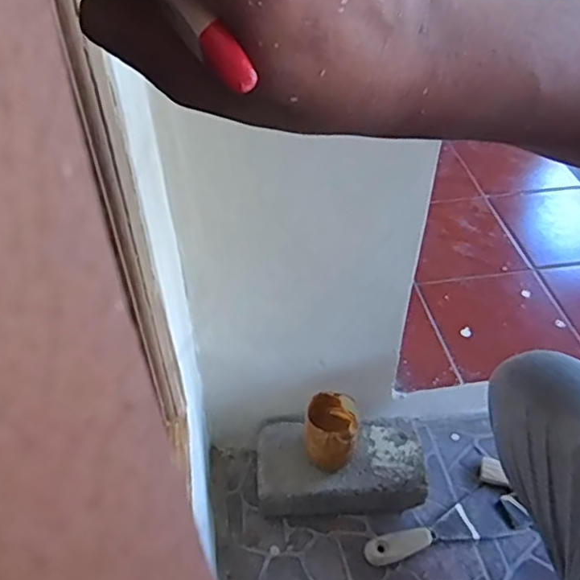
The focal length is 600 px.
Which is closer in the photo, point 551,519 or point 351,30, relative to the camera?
point 351,30

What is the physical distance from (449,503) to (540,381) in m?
0.231

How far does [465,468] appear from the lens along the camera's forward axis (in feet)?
2.644

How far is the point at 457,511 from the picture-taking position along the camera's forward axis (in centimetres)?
75.9

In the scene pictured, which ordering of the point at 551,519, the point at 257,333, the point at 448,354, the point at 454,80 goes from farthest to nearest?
the point at 448,354 > the point at 257,333 > the point at 551,519 > the point at 454,80

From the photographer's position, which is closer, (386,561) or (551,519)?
(551,519)

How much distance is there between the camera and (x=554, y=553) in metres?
0.563

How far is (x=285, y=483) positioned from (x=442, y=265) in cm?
46.7

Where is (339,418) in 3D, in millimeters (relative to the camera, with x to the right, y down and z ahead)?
(62, 160, 750)

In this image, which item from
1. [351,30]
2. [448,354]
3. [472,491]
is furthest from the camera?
[448,354]

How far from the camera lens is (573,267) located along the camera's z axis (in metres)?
0.996

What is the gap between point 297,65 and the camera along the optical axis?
0.550ft

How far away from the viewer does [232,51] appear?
0.160m

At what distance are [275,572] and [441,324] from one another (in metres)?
0.427

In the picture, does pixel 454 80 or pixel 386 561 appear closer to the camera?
pixel 454 80

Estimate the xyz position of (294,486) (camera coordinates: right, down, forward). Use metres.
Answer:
(0.004, 0.235, 0.721)

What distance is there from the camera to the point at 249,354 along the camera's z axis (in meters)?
0.701

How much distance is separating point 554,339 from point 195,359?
0.536 meters

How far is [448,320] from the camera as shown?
920 mm

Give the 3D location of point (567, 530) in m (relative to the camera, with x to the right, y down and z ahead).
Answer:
(0.244, 0.212, 0.539)

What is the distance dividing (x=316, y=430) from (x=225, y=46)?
0.584m

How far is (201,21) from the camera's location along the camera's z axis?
159mm

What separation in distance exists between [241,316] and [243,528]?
0.912ft
